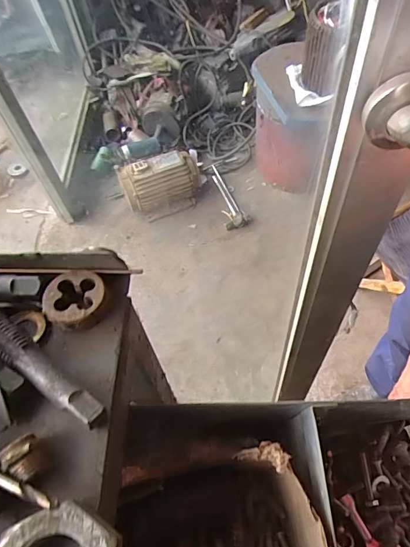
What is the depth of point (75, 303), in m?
0.193
